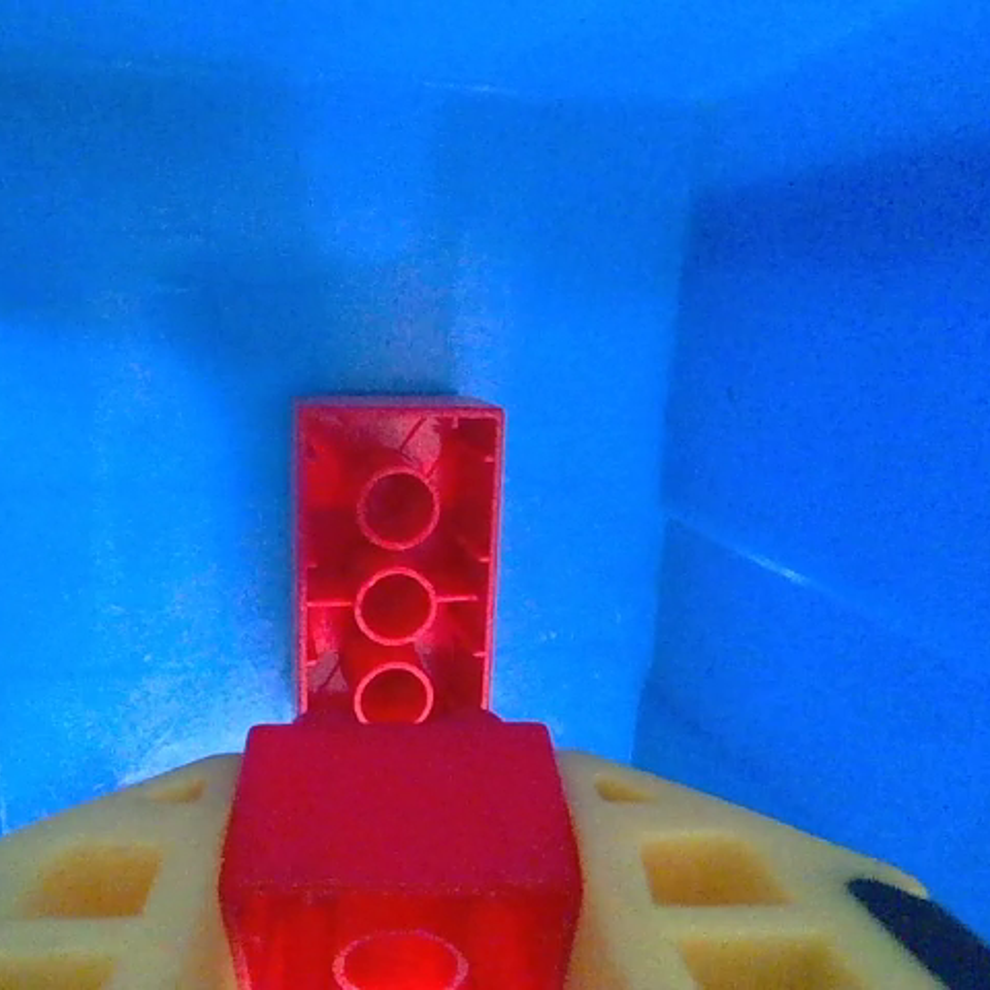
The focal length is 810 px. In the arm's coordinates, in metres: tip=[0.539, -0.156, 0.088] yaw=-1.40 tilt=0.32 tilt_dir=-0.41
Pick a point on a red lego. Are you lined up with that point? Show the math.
Red lego: pixel (397, 856)
Spot straight below the gripper: (394, 800)
Gap right in the picture ≈ -0.003 m
Gap up in the picture ≈ 0.007 m (measured parallel to the ground, though from here the point appears below the landing spot)
Picture right, in the arm's axes = (cos(yaw), sin(yaw)) = (cos(-1.40), sin(-1.40)) = (0.170, -0.985)
Picture up, in the arm's axes = (-sin(yaw), cos(yaw)) = (0.985, 0.170)
Move = gap right × picture right + gap up × picture up = -0.003 × (0.170, -0.985) + 0.007 × (0.985, 0.170) = (0.006, 0.004) m
New position = tip + move = (0.539, -0.156) + (0.006, 0.004) = (0.545, -0.152) m
Distance to move = √(0.006² + 0.004²) = 0.007 m
Lined up (within 0.02 m)? 0.007 < 0.02, so yes
